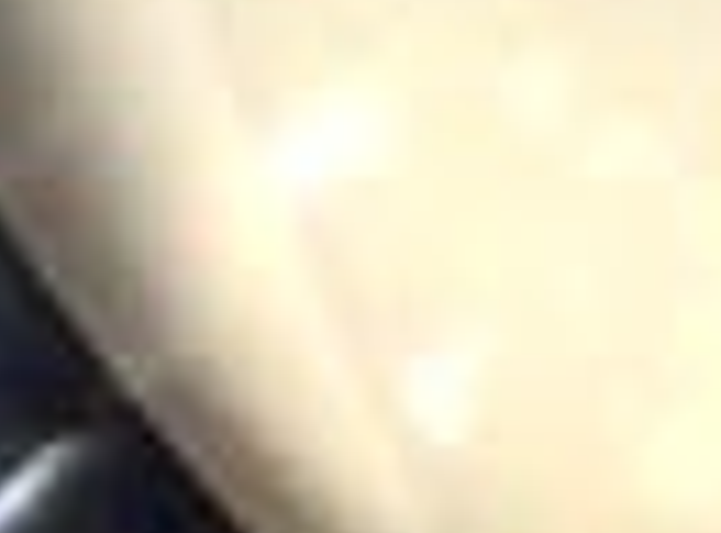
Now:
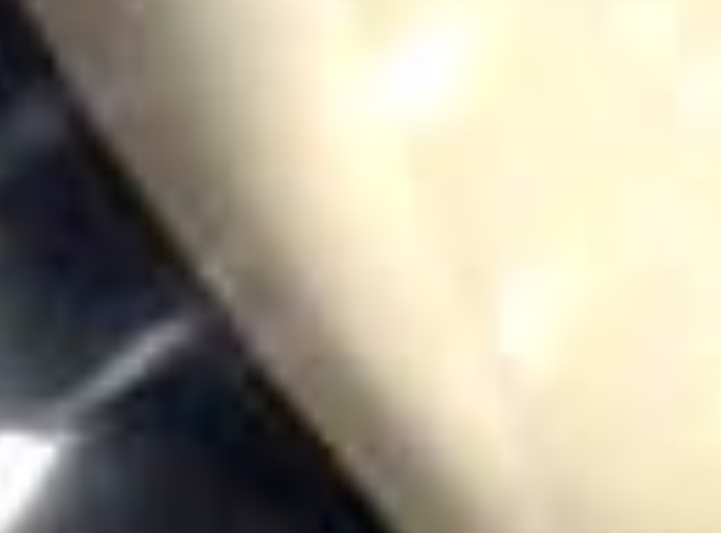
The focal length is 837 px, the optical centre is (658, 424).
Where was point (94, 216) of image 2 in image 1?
[2, 312]
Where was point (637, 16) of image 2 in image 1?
[520, 91]
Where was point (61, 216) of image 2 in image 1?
out of view
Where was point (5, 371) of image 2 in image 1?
out of view
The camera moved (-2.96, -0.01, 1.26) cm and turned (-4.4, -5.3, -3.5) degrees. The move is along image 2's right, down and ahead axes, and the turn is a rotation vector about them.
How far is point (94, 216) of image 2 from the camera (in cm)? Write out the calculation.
Same point in image 1: (2, 312)
Lens distortion: too large to triangulate
Estimated depth ≈ 304.5 cm
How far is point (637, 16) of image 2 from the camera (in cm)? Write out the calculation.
Same point in image 1: (520, 91)
Lens distortion: too large to triangulate
Estimated depth ≈ 100.6 cm
